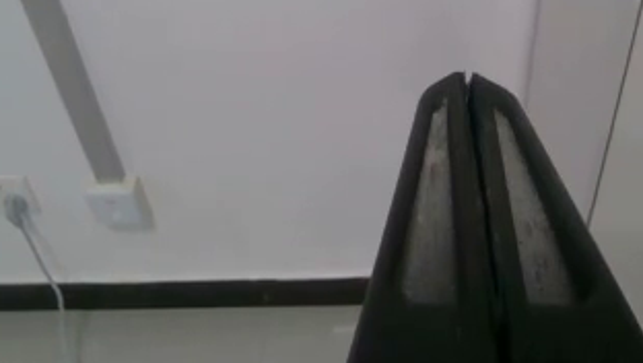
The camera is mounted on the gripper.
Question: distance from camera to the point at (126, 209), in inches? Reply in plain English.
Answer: Along the camera's viewing axis, the point at (126, 209) is 34.9in out.

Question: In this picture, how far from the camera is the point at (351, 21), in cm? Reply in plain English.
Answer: In this image, the depth of the point at (351, 21) is roughly 68.8cm.

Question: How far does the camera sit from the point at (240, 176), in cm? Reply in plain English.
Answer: Along the camera's viewing axis, the point at (240, 176) is 85.9cm out.

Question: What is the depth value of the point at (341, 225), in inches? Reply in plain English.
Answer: The distance between the lens and the point at (341, 225) is 36.1in.

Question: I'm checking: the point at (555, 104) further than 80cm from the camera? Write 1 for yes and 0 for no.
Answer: 0

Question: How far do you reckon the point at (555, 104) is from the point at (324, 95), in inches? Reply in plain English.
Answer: Straight-line distance, the point at (555, 104) to the point at (324, 95): 10.5in.

